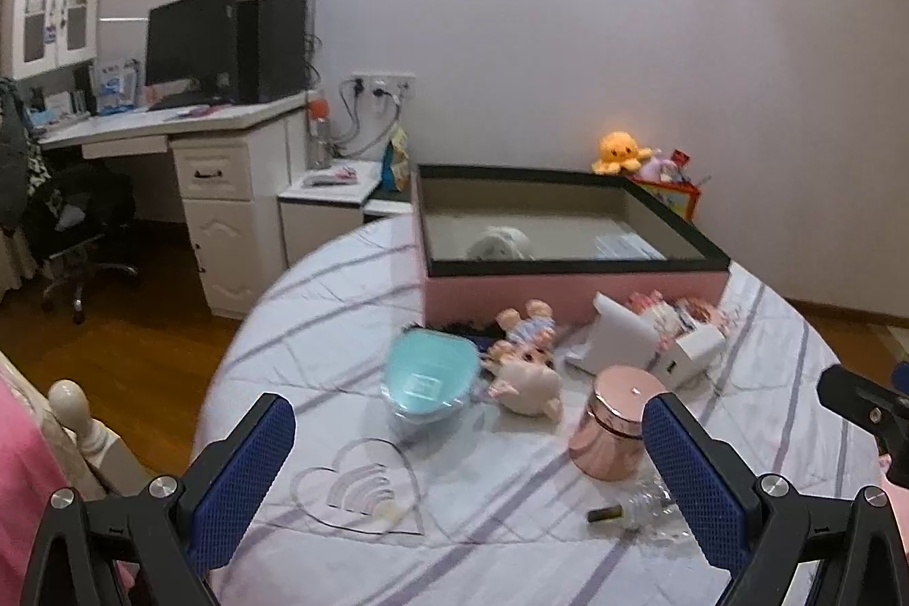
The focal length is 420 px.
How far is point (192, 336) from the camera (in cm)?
125.0
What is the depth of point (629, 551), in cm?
16.5
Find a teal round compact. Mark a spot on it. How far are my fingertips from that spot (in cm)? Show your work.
Where the fingertips would meet: pixel (463, 384), depth ~ 13.1 cm
Teal round compact: pixel (431, 369), depth ~ 23.3 cm
Forward = object depth - fingertip depth = 23.3 - 13.1 = 10.2 cm
Right of the fingertips ~ -1.8 cm
Down from the fingertips ~ 1.9 cm
Straight-line distance = sqrt(forward**2 + right**2 + down**2) = sqrt(10.2**2 + (-1.8)**2 + 1.9**2) = 10.5 cm
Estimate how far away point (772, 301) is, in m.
0.38
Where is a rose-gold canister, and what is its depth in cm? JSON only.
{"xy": [605, 446], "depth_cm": 20.0}
